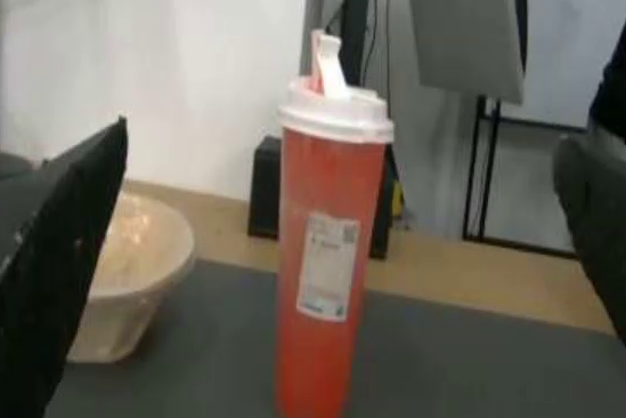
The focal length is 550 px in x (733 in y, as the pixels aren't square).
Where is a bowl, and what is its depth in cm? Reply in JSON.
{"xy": [146, 255], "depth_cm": 55.5}
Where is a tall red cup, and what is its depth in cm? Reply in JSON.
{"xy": [336, 135], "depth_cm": 37.6}
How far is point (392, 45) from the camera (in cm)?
303.9
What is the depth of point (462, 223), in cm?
311.7
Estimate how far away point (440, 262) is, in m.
0.79
